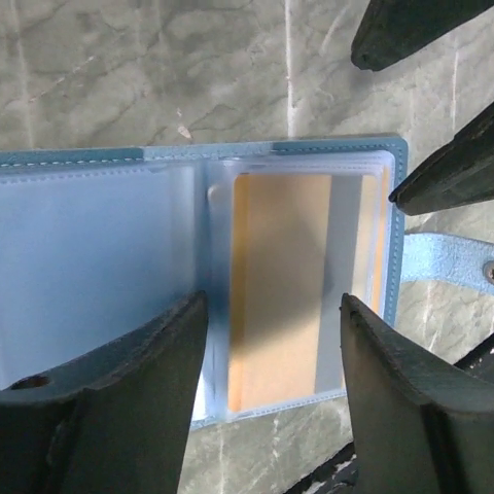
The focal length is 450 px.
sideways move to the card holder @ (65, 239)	5.8 cm left
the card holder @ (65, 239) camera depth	12.7 cm
